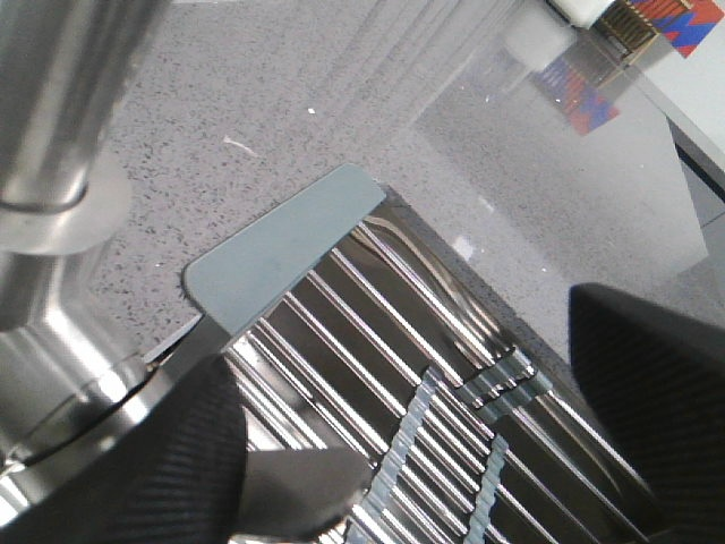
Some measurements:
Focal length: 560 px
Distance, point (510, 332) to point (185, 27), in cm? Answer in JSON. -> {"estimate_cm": 29.5}
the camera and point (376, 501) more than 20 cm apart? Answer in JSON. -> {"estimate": true}
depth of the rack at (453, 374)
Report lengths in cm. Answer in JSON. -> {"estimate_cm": 38.4}
